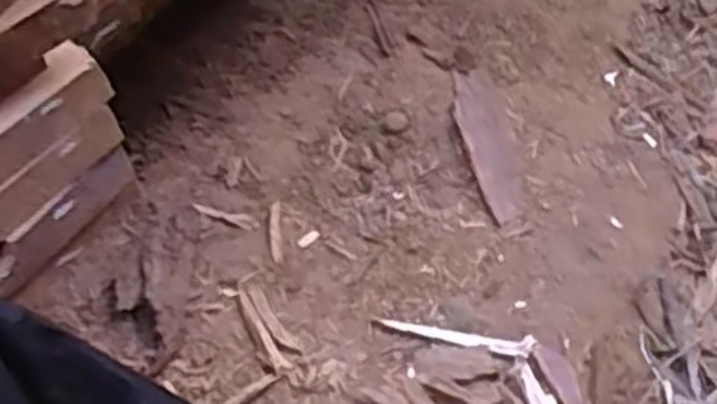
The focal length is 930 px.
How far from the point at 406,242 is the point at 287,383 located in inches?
6.85

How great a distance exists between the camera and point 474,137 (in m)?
0.957

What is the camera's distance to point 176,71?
38.41 inches

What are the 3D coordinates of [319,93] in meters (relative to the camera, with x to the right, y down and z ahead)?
(-0.039, -0.111, 0.963)

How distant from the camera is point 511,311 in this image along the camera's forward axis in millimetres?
839

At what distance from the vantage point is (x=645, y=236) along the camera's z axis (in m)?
0.892

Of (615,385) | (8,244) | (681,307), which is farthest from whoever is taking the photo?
(681,307)

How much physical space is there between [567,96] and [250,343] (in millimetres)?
445

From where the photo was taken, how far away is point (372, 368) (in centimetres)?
81.3

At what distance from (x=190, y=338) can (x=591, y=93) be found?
1.677 feet

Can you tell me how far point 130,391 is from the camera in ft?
1.519

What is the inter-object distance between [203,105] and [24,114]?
0.429 metres

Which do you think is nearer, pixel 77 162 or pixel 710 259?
pixel 77 162

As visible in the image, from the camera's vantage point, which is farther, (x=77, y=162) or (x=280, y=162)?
(x=280, y=162)

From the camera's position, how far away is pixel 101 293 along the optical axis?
83.7 cm

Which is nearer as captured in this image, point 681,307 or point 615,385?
point 615,385

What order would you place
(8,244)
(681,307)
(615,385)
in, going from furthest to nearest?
1. (681,307)
2. (615,385)
3. (8,244)

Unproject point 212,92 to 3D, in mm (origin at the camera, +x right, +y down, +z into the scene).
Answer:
(-145, -111, 966)

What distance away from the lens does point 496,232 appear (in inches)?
35.16

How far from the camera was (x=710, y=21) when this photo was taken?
1.113m

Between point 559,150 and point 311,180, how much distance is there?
25.8cm

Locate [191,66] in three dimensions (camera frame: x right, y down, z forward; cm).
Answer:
(-16.7, -13.8, 97.3)

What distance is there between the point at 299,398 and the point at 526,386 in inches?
7.43
